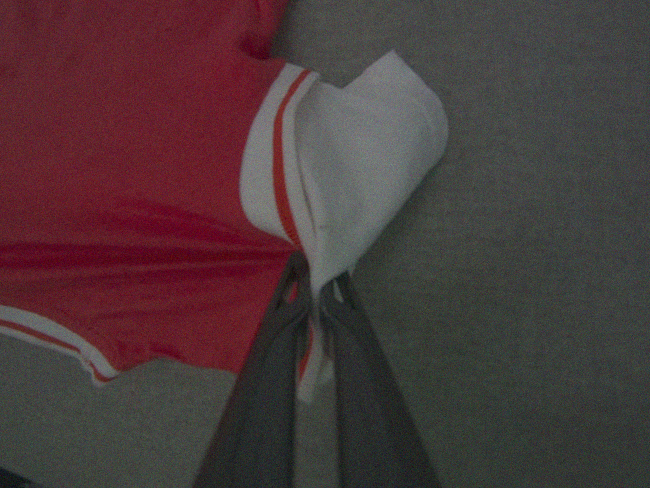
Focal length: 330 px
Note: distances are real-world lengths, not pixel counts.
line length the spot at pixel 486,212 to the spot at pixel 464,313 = 45 mm.
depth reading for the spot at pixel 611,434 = 127 mm.
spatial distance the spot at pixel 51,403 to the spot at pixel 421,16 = 276 mm.
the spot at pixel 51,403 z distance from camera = 158 mm.
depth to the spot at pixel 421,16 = 169 mm.
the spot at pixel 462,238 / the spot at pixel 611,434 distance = 95 mm.
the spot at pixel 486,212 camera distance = 145 mm.
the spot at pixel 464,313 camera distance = 139 mm.
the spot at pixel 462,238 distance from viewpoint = 144 mm.
